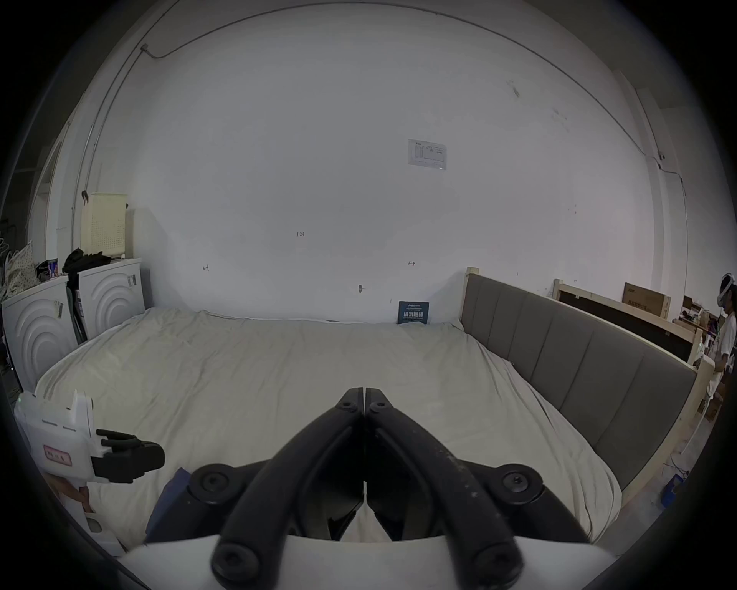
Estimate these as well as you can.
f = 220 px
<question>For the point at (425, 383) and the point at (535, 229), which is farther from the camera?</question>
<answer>point at (535, 229)</answer>
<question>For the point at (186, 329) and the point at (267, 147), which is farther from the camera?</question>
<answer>point at (267, 147)</answer>
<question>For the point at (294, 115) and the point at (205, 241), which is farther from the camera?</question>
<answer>point at (205, 241)</answer>
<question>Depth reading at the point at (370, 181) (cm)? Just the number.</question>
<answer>107.5</answer>
